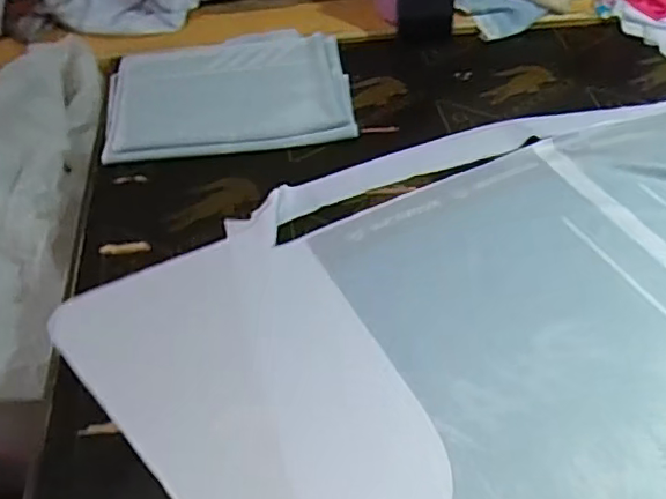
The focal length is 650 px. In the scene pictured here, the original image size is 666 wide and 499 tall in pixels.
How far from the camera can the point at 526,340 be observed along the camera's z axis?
596 mm

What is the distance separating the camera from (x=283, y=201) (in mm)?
697

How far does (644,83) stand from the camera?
823 millimetres

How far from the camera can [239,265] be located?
649mm

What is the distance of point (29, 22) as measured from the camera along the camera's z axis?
34.62 inches

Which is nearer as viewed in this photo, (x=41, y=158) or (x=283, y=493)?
(x=283, y=493)

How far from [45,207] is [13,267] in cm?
8.2

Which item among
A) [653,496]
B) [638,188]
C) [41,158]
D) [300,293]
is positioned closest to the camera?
[653,496]

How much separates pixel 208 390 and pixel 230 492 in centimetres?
9.0

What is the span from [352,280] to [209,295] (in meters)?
0.14

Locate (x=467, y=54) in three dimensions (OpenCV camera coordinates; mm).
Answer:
(186, -269, 891)

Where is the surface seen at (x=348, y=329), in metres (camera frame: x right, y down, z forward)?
(0.015, 0.075, 0.603)

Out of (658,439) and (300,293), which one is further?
(300,293)

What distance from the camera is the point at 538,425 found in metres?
0.55

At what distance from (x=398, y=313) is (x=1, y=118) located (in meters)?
0.51

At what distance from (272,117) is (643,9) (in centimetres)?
54.3

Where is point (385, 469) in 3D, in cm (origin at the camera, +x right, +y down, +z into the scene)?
(4.3, 17.9, 52.6)

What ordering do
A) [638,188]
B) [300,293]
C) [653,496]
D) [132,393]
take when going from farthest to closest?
[638,188] > [300,293] > [132,393] > [653,496]

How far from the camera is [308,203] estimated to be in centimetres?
69.9

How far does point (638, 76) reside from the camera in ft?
2.74

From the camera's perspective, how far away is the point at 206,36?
912 mm

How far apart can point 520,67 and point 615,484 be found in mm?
560
